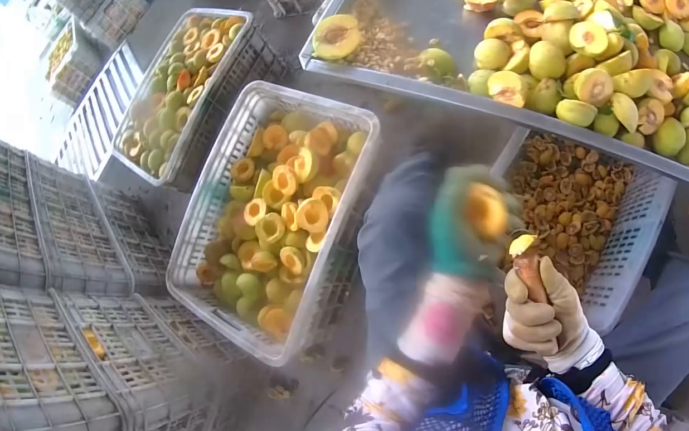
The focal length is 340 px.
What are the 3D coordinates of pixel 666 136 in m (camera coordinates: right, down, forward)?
(0.489, -0.114, 0.341)

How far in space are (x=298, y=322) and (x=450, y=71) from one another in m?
0.516

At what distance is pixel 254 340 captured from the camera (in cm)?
67.9

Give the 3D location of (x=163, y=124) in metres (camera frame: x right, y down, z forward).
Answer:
(-0.539, -0.238, 0.867)

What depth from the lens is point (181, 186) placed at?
0.908 metres

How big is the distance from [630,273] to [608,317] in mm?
96

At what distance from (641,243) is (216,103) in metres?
1.106

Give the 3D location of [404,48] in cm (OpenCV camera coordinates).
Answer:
(8.8, -26.8, 49.9)

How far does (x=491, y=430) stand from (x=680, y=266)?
0.506 m

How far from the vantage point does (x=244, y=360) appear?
831mm

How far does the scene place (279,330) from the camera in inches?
28.47

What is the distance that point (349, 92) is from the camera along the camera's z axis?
1.043m

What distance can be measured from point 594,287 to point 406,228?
0.505 metres

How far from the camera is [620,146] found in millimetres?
354

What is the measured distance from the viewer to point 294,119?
783mm

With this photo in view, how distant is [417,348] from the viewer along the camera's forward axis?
1.138 feet

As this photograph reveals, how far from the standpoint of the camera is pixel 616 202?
0.683 metres
